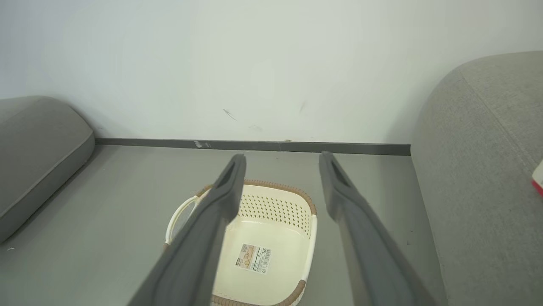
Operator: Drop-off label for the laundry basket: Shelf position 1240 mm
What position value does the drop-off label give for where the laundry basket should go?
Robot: The label gives a position of 1240 mm.
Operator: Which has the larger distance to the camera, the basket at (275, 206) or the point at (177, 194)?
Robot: the point at (177, 194)
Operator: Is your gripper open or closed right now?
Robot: It is open.
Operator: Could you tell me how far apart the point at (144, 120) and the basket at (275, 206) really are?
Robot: around 66.0cm
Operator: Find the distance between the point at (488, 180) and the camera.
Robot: around 23.3cm
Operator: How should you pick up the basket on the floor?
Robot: Grip it gently by its rim.
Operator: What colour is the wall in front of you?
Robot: The wall is white.
